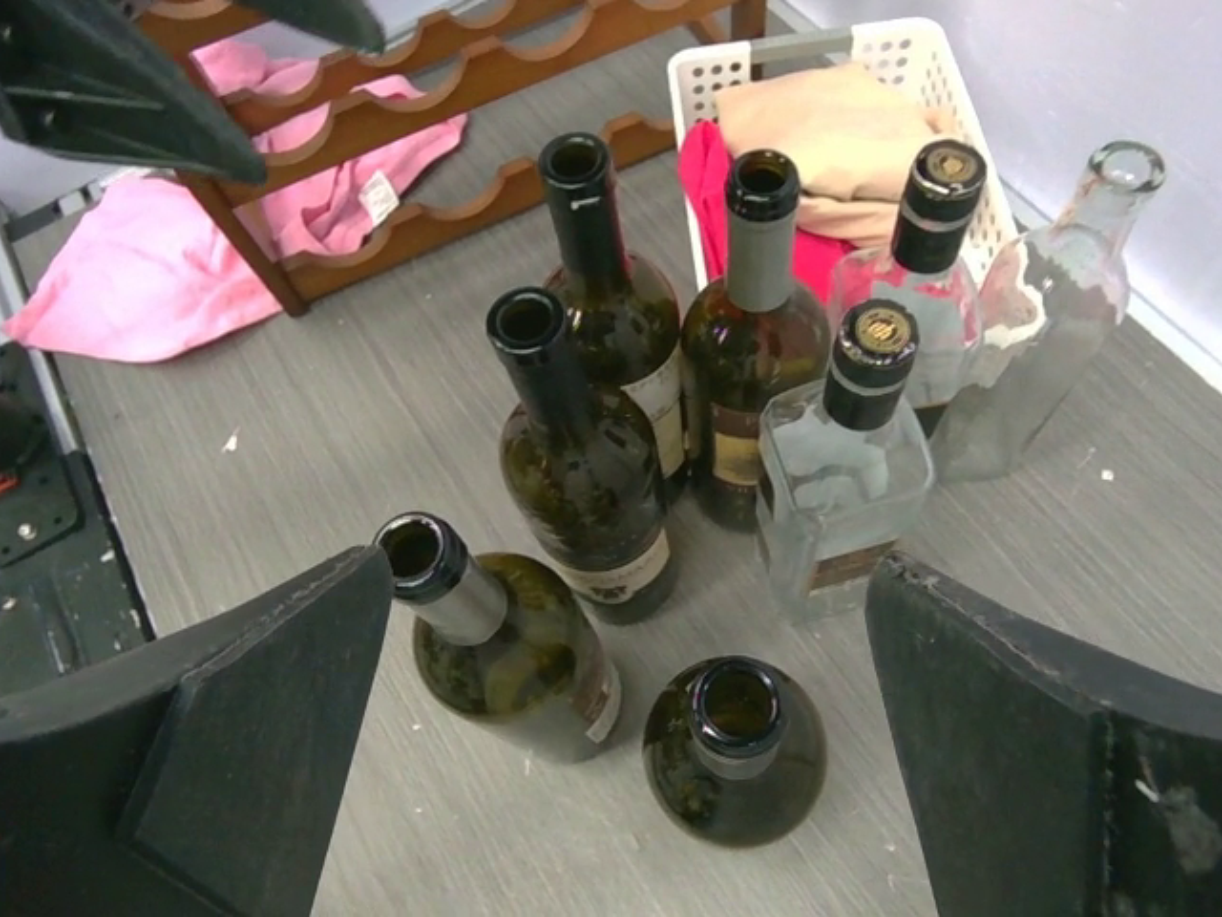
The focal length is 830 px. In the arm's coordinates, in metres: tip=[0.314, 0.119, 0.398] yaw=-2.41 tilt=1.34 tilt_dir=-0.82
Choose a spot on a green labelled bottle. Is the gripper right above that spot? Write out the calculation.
Green labelled bottle: pixel (734, 740)
Where the gripper would land: (655, 741)
Gap right in the image ≈ 0.025 m
Gap up in the image ≈ -0.016 m
Image right, in the arm's axes = (cos(yaw), sin(yaw)) = (cos(-2.41), sin(-2.41)) = (-0.744, -0.668)
Image up, in the arm's axes = (-sin(yaw), cos(yaw)) = (0.668, -0.744)
Move = gap right × image right + gap up × image up = 0.025 × (-0.744, -0.668) + (-0.016) × (0.668, -0.744) = (-0.029, -0.005) m
New position = tip + move = (0.314, 0.119) + (-0.029, -0.005) = (0.285, 0.114) m
Length of the move = √((-0.029)² + (-0.005)²) = 0.029 m
Lined up (within 0.02 m)? 0.029 ≥ 0.02, so no
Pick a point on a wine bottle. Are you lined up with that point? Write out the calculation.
Wine bottle: pixel (514, 667)
Where the gripper would land: (655, 741)
Gap right in the image ≈ -0.057 m
Gap up in the image ≈ 0.028 m
Image right, in the arm's axes = (cos(yaw), sin(yaw)) = (cos(-2.41), sin(-2.41)) = (-0.744, -0.668)
Image up, in the arm's axes = (-sin(yaw), cos(yaw)) = (0.668, -0.744)
Move = gap right × image right + gap up × image up = -0.057 × (-0.744, -0.668) + 0.028 × (0.668, -0.744) = (0.061, 0.017) m
New position = tip + move = (0.314, 0.119) + (0.061, 0.017) = (0.375, 0.136) m
Length of the move = √(0.061² + 0.017²) = 0.063 m
Lined up (within 0.02 m)? 0.063 ≥ 0.02, so no
